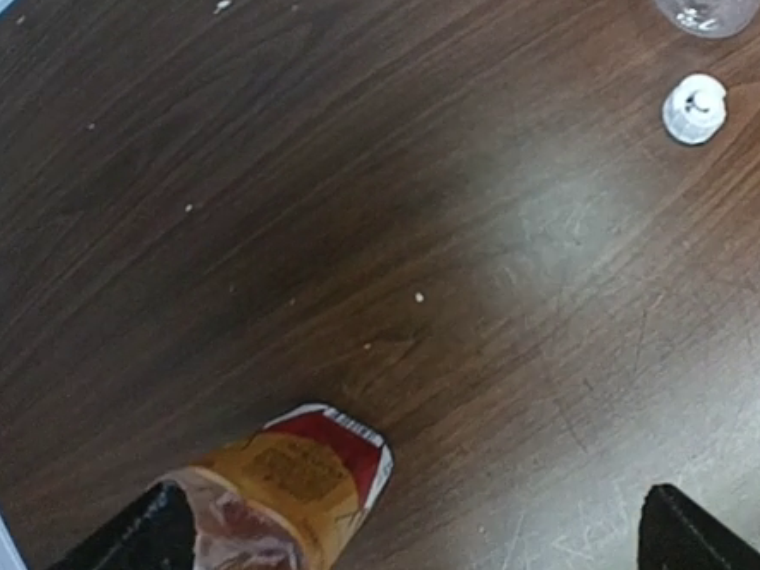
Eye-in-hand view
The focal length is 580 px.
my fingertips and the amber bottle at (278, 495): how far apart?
Straight-line range from the fingertips to the amber bottle at (278, 495): 10.8 cm.
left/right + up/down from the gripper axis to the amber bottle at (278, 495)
In the end effector's frame, pointing the fingers straight at the amber bottle at (278, 495) calls for a shift of 4.7 cm to the left and 7.4 cm down.
